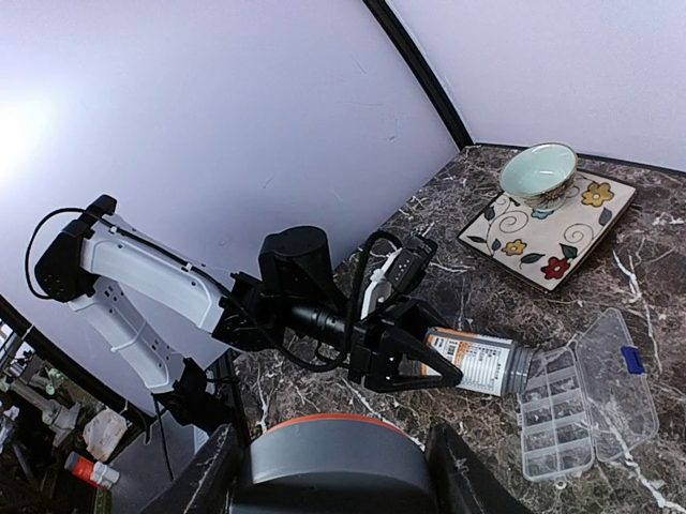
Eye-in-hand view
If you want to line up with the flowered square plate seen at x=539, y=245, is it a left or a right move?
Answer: Right
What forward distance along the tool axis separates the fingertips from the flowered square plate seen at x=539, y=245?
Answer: Approximately 33.6 centimeters
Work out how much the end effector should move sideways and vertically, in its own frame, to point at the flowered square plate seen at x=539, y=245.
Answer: Right: 27.1 centimeters, then down: 8.4 centimeters
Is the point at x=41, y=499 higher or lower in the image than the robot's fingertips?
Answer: Lower
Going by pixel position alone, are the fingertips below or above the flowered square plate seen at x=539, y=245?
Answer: Below
